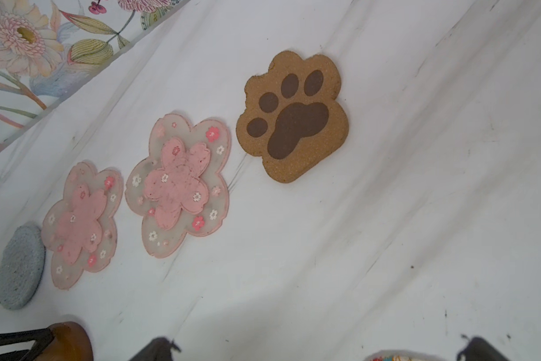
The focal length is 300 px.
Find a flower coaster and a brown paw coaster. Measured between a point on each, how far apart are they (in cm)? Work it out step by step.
Flower coaster: at (79, 226), depth ≈ 38.5 cm
Brown paw coaster: at (291, 123), depth ≈ 28.3 cm
Gap in the image plane ≈ 30.2 cm
Depth gap = 38.5 − 28.3 = 10.2 cm
Distance = √(gap in the image plane² + depth gap²) = √(30.2² + 10.2²) = 31.9 cm
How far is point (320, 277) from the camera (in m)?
0.247
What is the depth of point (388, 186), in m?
0.240
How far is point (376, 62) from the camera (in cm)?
26.7
